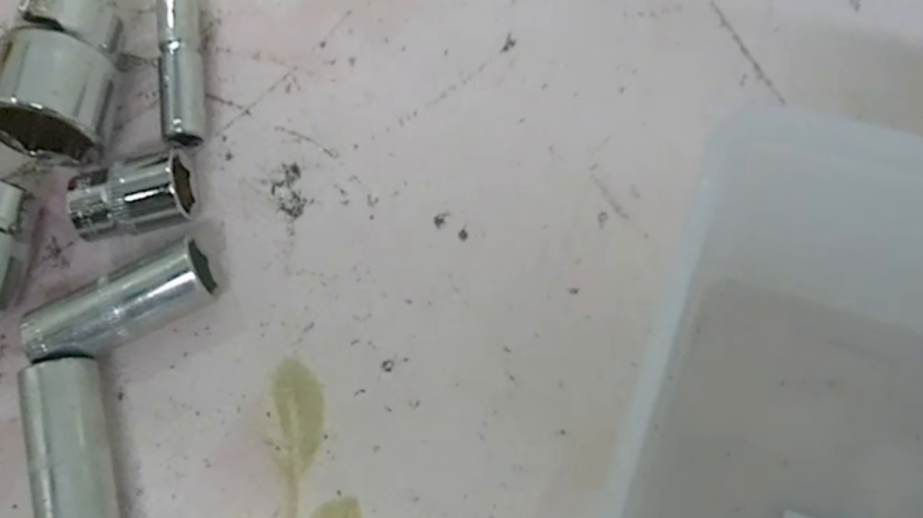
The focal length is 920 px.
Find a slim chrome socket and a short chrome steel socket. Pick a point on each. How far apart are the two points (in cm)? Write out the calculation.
Slim chrome socket: at (163, 287), depth ≈ 22.1 cm
Short chrome steel socket: at (136, 195), depth ≈ 22.4 cm
Difference across the image ≈ 2.2 cm
Depth difference = 22.4 − 22.1 = 0.3 cm
Total distance = √(difference across the image² + depth difference²) = √(2.2² + 0.3²) = 2.2 cm
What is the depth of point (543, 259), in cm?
21.4
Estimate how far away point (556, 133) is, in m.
0.217
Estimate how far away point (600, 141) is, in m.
0.214
